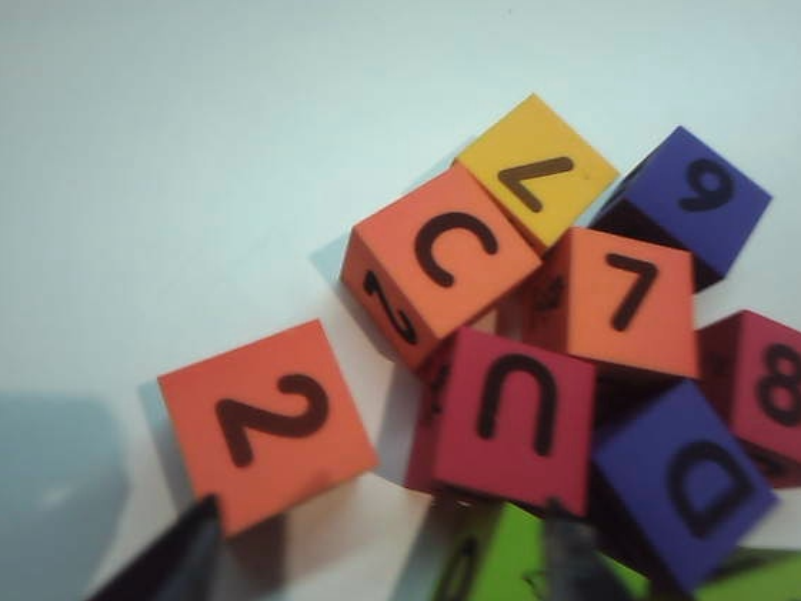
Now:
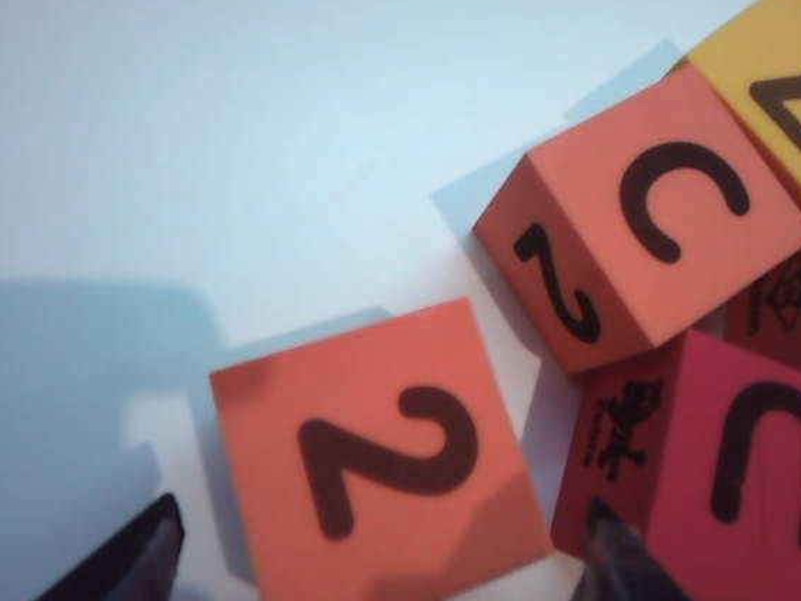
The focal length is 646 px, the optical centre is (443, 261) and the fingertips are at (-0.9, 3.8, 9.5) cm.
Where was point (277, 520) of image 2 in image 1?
[205, 458]
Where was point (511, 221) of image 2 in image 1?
[357, 270]
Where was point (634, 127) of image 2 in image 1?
[423, 205]
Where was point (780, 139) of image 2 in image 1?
[518, 204]
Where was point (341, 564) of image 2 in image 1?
[246, 482]
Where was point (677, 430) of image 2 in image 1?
[455, 387]
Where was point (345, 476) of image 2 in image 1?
[246, 430]
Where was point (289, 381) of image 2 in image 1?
[208, 378]
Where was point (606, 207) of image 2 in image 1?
[406, 256]
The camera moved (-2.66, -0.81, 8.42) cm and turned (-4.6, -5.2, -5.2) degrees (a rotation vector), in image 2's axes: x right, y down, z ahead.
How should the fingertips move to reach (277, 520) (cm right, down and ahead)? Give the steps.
In image 1: (205, 458)
Lens distortion: small
Corrected for the turn = (205, 458) rotated by (4.6, 5.2, 5.2) degrees = (260, 379)
Shift in y = 379 - 520 = -141 px
Pixels from centre = 379 - 261 = 118 px
Depth = (focal length × move down - pixels from centre × move ahead) / shift = (646 × (-0.81) - 118 × 8.42) / (-141) = (-523.26 - 993.56) / (-141) = -1516.82 / (-141) = 10.8 cm
Right of the camera = (x - centre x) × depth / focal length = (277 - 443) × 10.8 / 646 = -2.8 cm
Down from the camera = (y - centre y) × depth / focal length = (520 - 261) × 10.8 / 646 = 4.3 cm
From the fingertips = (right, down, depth) - fingertips = (-2.8, 4.3, 10.8) - (-0.9, 3.8, 9.5) = (-1.9, 0.5, 1.3) cm
If I closed now, would that point be between the fingertips? maybe
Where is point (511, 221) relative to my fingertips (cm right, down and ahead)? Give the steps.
In image 1: (357, 270)
Lens distortion: small
Corrected for the turn = (357, 270) rotated by (4.6, 5.2, 5.2) degrees = (418, 213)
Shift in x = 418 - 511 = -93 px
Pixels from centre = 418 - 443 = -25 px
Depth = (focal length × move right - pixels from centre × move ahead) / shift = (646 × (-2.66) - (-25) × 8.42) / (-93) = (-1718.36 - (-210.5)) / (-93) = -1507.86 / (-93) = 16.2 cm
Right of the camera = (x - centre x) × depth / focal length = (511 - 443) × 16.2 / 646 = 1.7 cm
Down from the camera = (y - centre y) × depth / focal length = (221 - 261) × 16.2 / 646 = -1.0 cm
From the fingertips = (right, down, depth) - fingertips = (1.7, -1.0, 16.2) - (-0.9, 3.8, 9.5) = (2.6, -4.8, 6.7) cm
If I closed now, would that point be between the fingertips? no
